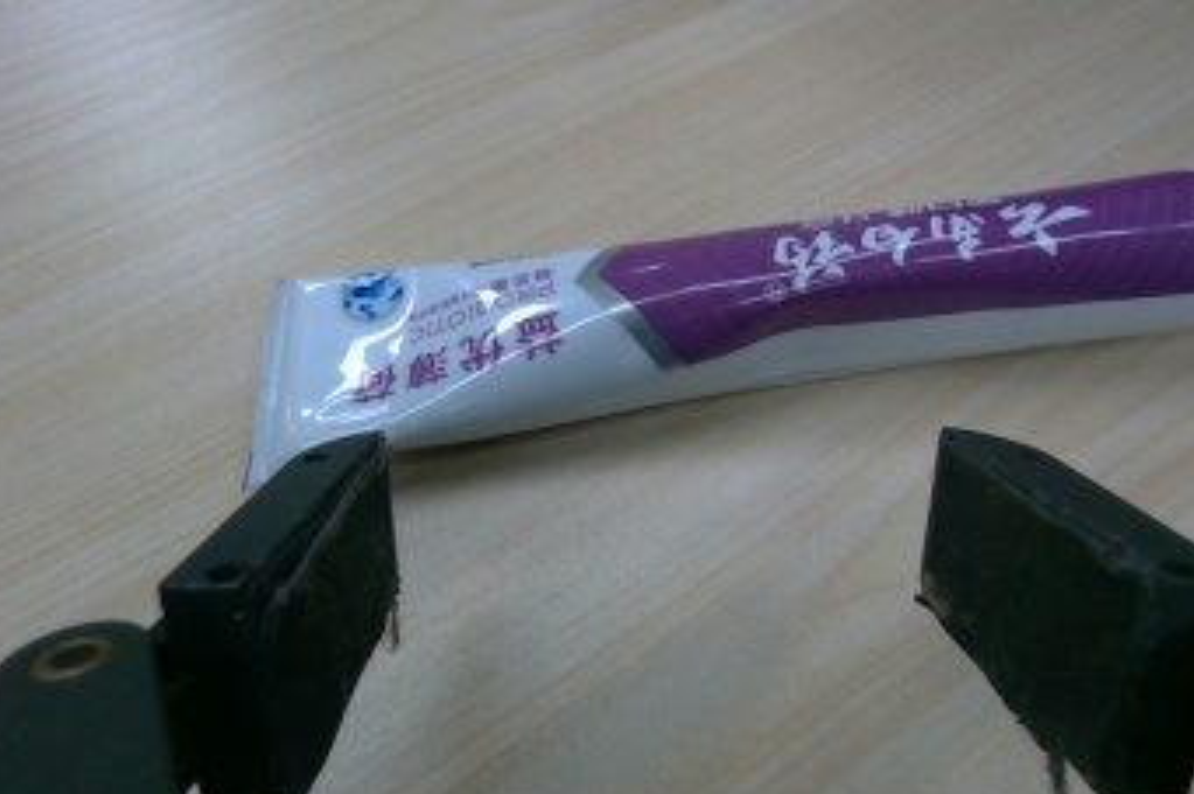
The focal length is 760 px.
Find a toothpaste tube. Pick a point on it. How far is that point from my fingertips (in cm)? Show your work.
Where the fingertips would meet: at (667, 470), depth ≈ 11.4 cm
Toothpaste tube: at (460, 351), depth ≈ 13.5 cm
Forward = object depth − fingertip depth = 13.5 − 11.4 = 2.1 cm
Right of the fingertips ≈ -3.5 cm
Down from the fingertips ≈ -2.0 cm
Distance = √(forward² + right² + down²) = √(2.1² + (-3.5)² + (-2.0)²) = 4.5 cm
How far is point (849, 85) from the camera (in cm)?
19.9
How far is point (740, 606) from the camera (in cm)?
12.9
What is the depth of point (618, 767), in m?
0.12
